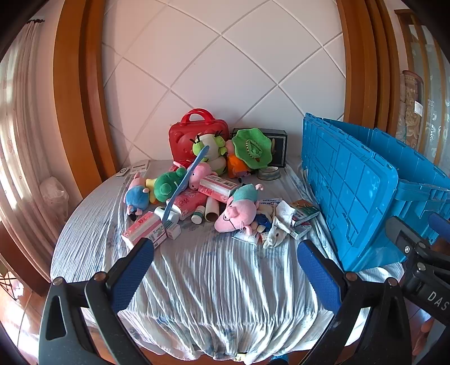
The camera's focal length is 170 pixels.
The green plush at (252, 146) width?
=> 20.7cm.
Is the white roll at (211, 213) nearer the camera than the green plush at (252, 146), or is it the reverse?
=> The white roll.
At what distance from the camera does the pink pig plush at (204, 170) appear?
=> 59.3cm.
